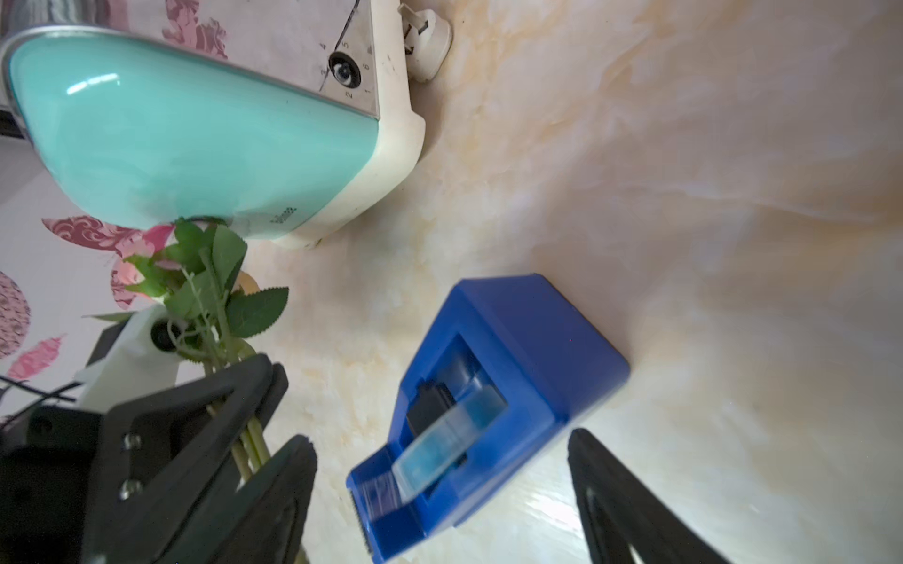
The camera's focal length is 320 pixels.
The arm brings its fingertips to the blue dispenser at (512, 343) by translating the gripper 0.02 m to the right, 0.02 m up and 0.03 m forward.
